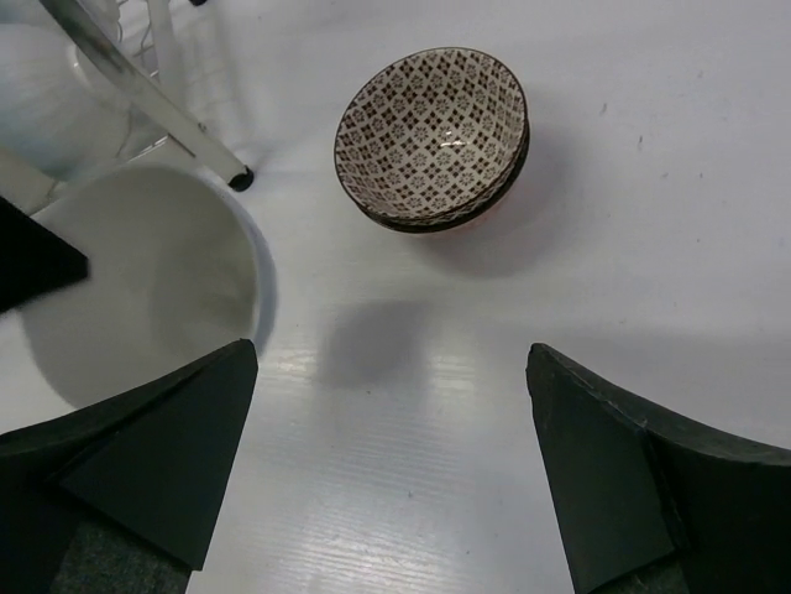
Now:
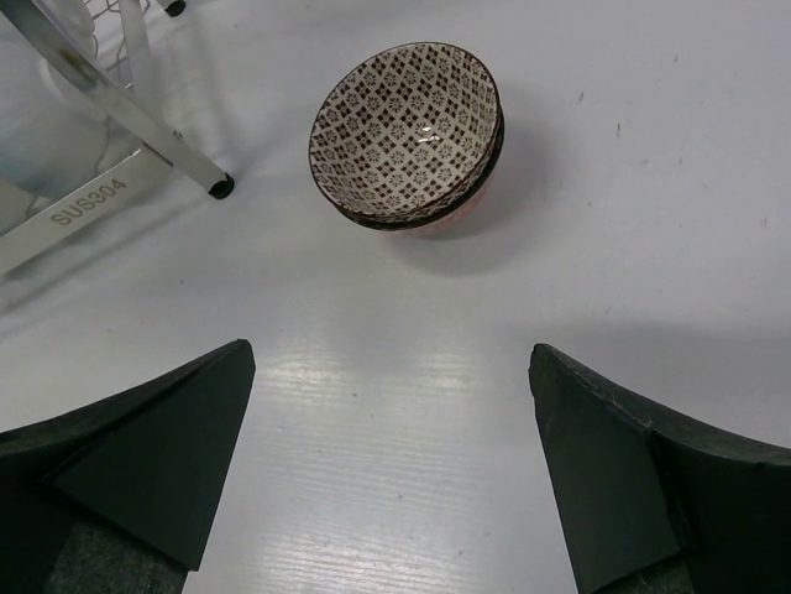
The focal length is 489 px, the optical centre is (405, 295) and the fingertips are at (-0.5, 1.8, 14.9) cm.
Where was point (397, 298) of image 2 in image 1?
[415, 300]
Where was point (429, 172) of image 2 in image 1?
[451, 176]
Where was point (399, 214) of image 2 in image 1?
[423, 218]
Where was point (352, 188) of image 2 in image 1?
[375, 189]
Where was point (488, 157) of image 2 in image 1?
[513, 165]
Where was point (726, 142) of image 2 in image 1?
[746, 160]
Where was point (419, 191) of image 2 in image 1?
[440, 194]
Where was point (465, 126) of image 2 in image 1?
[489, 132]
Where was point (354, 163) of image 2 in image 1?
[377, 164]
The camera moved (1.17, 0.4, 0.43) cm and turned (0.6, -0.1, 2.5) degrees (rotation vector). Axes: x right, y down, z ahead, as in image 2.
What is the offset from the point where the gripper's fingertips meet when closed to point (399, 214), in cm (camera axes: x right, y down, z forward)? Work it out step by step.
Match in image 1: (423, 218)
Lens distortion: small
Without the rotation = (423, 218) rotated by (-0.6, 0.1, -2.5) degrees = (421, 223)
Parallax in x = 421 − 399 = 22 px
Pixels from centre = 421 − 405 = 16 px
Depth = (focal length × move right − pixels from centre × move ahead) / parallax = (489 × 1.17 − 16 × 0.43) / 22 = (572.13 − 6.88) / 22 = 565.25 / 22 = 25.7 cm
Right of the camera = (x − centre x) × depth / focal length = (399 − 405) × 25.7 / 489 = -0.3 cm
Down from the camera = (y − centre y) × depth / focal length = (214 − 295) × 25.7 / 489 = -4.3 cm
From the fingertips = (right, down, depth) − fingertips = (-0.3, -4.3, 25.7) − (-0.5, 1.8, 14.9) = (0.2, -6.1, 10.8) cm
Between the fingers? no
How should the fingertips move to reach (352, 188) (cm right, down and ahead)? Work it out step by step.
Match in image 1: (375, 189)
Lens distortion: small
Without the rotation = (375, 189) rotated by (-0.6, 0.1, -2.5) degrees = (371, 196)
Parallax in x = 371 − 352 = 19 px
Pixels from centre = 371 − 405 = -34 px
Depth = (focal length × move right − pixels from centre × move ahead) / parallax = (489 × 1.17 − (-34) × 0.43) / 19 = (572.13 − (-14.62)) / 19 = 586.75 / 19 = 30.9 cm
Right of the camera = (x − centre x) × depth / focal length = (352 − 405) × 30.9 / 489 = -3.3 cm
Down from the camera = (y − centre y) × depth / focal length = (188 − 295) × 30.9 / 489 = -6.8 cm
From the fingertips = (right, down, depth) − fingertips = (-3.3, -6.8, 30.9) − (-0.5, 1.8, 14.9) = (-2.8, -8.6, 16.0) cm
Between the fingers? no
